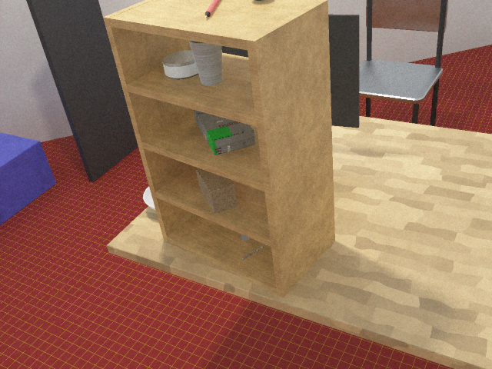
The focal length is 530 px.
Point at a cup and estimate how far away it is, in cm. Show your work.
Position in the image: (207, 62)
Opposite edges: (196, 64), (221, 56)
Span in pixels = √((221 − 196)² + (64 − 56)²) = 26 px
Actual span ≈ 5.3 cm
Depth = focal length × actual span ÷ span in pixels = 530 × 5.3 ÷ 26 = 108.0 cm
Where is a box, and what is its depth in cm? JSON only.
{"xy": [224, 133], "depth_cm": 114.2}
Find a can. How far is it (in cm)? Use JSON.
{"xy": [180, 65], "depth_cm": 111.7}
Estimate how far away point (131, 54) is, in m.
1.138
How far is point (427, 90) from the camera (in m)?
2.603
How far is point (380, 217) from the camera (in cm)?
138.3
